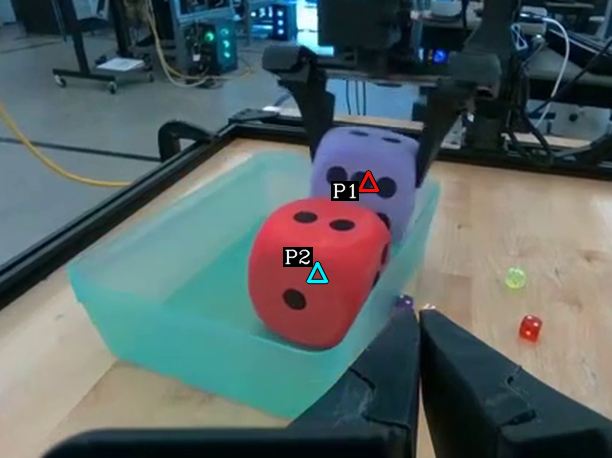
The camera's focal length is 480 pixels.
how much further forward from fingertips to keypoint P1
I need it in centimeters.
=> 24.9
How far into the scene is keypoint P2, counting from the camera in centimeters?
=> 29.8
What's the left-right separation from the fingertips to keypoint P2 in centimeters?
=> 4.5 left
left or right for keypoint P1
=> left
